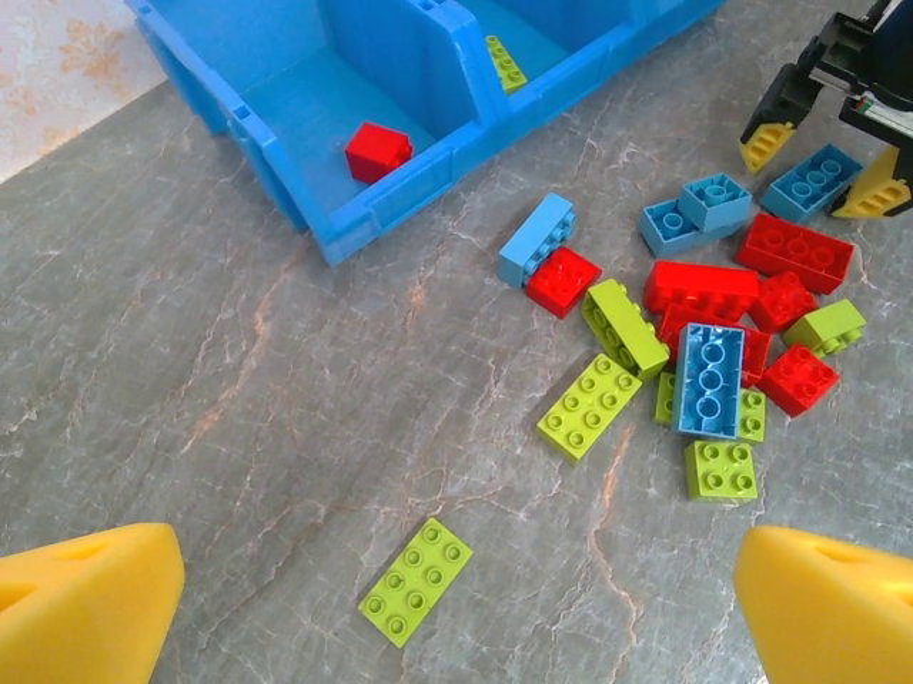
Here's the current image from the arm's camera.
A curtain is raised over the photo from its bottom edge. Which of the yellow-green lego seen at (604, 388) or the green brick seen at (422, 570) gets covered first?
A. the green brick B. the yellow-green lego
A. the green brick
If the robot finishes with the yellow-green brick seen at (829, 328) and moves on to the yellow-green lego seen at (604, 388), is its sideways motion in the image to the left or right?
A. left B. right
A. left
Measuring distance in pixels from the image's bottom edge, which of the long blue brick seen at (547, 228) or the green brick seen at (422, 570) is closer?
A. the green brick B. the long blue brick
A. the green brick
With respect to the yellow-green lego seen at (604, 388), does a rightward slide of the gripper in the camera image move it toward it or away from it?
A. away from it B. toward it
B. toward it
Picture this frame reflected across its horizontal center line. On which side of the green brick seen at (422, 570), right or left, does the yellow-green brick seen at (829, 328) land?
A. left B. right
B. right
If the gripper sweeps from the far left of the camera view to the far right, does it pass the long blue brick seen at (547, 228) after or before passing its current position?
A. before B. after
B. after
